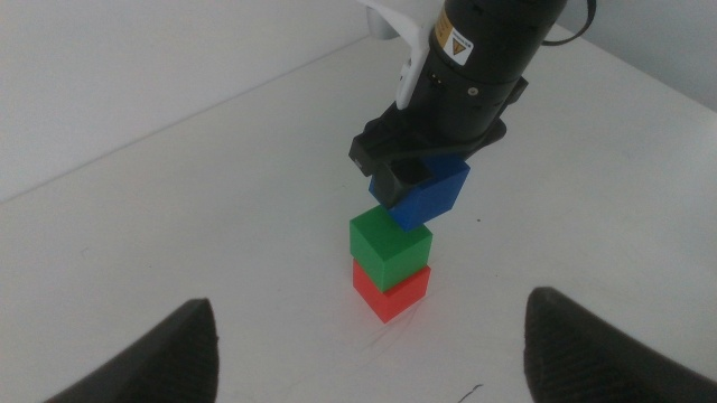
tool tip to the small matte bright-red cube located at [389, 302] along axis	11.1 inches
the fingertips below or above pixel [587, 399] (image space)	above
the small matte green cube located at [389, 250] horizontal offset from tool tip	right: 0.8 inches
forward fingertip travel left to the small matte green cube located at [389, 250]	10.1 inches
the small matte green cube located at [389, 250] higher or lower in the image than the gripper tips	higher
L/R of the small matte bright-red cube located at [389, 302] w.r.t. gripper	right
